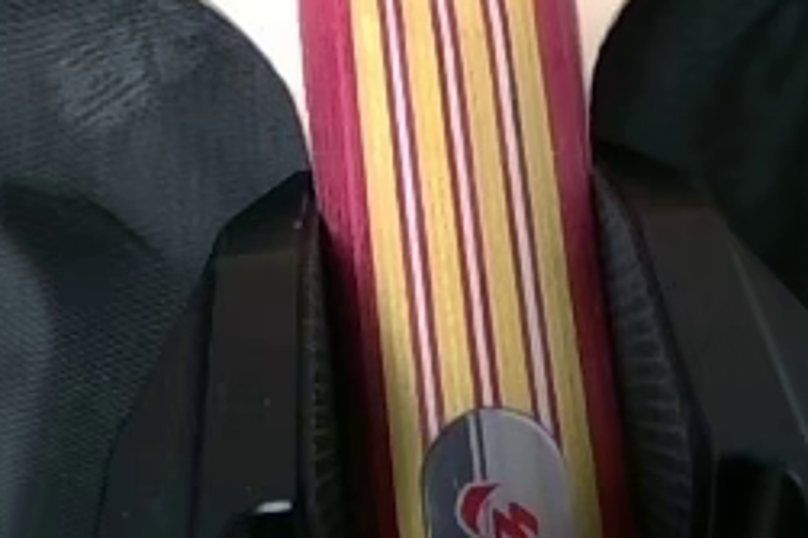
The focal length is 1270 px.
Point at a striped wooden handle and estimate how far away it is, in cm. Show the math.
Position in the image: (458, 159)
Opposite edges: (339, 263), (589, 239)
Span in the image = sqrt((589 - 339)^2 + (263 - 239)^2) = 251 px
Physical span: about 2.1 cm
Depth = focal length * physical span / span in the image = 1270 * 2.1 / 251 = 10.6 cm
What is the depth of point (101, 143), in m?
0.13
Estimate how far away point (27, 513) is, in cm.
12.4
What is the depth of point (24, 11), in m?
0.13
